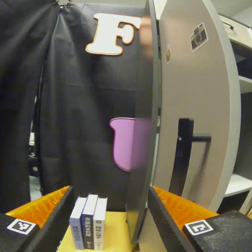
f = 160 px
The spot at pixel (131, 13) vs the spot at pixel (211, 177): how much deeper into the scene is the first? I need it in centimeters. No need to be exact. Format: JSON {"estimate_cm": 49}
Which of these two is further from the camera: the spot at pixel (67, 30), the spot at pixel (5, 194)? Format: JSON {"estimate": "spot at pixel (67, 30)"}
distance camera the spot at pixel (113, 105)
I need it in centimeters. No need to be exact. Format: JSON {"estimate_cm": 67}
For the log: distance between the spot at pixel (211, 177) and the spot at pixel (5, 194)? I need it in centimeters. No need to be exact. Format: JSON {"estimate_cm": 71}
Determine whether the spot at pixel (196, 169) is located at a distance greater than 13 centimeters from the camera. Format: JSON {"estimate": true}
